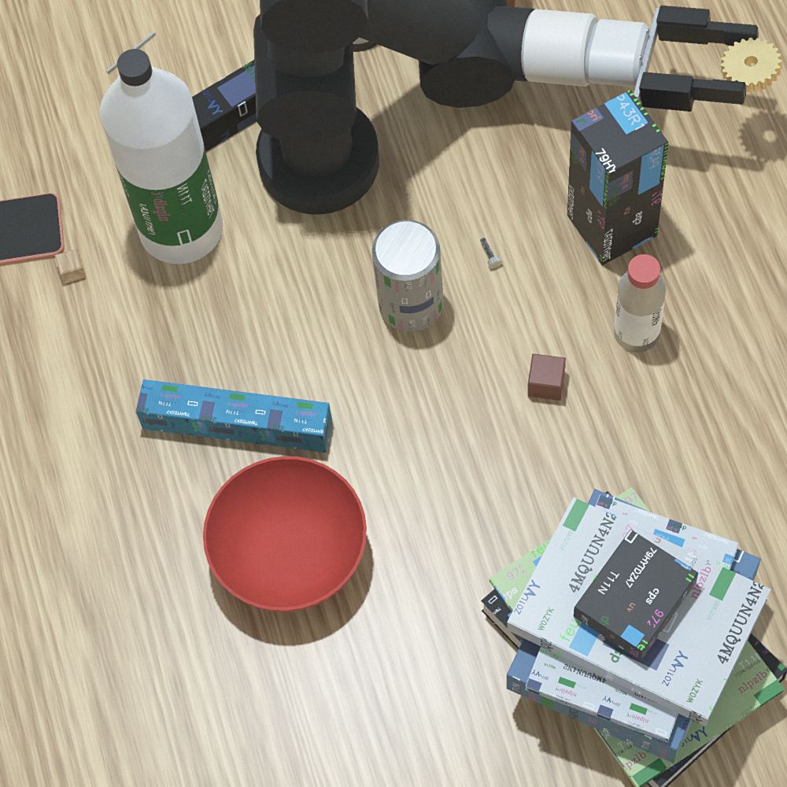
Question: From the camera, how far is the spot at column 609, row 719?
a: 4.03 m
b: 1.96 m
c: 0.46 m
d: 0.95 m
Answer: b

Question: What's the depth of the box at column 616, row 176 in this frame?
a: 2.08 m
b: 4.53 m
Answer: a

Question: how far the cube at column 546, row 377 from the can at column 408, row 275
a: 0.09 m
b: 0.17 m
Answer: b

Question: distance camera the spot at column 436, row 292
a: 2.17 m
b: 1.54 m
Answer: a

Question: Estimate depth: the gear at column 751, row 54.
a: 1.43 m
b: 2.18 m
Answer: b

